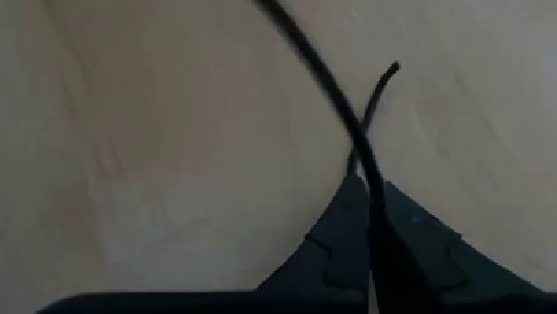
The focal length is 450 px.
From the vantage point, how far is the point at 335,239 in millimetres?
75

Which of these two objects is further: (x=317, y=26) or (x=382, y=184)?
(x=317, y=26)

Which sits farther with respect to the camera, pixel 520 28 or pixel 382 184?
pixel 520 28

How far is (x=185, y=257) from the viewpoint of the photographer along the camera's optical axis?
106 millimetres

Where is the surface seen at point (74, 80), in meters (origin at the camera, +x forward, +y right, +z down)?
(0.121, -0.053, -0.020)

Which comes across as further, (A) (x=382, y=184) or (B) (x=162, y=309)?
(A) (x=382, y=184)

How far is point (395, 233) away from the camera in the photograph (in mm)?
76

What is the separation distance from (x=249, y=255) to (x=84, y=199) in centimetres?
4.1

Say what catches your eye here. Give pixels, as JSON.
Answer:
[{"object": "thin black wire", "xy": [281, 19]}]

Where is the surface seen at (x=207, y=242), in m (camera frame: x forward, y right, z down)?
(0.107, -0.016, 0.019)

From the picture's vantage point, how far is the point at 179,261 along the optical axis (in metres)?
0.106

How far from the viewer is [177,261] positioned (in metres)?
0.106

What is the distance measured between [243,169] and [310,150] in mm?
18

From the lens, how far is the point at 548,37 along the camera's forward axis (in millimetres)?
125

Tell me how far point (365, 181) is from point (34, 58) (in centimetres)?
9.3

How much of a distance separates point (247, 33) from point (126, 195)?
5.4 cm

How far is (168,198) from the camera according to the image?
0.111 m

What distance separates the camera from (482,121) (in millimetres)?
116
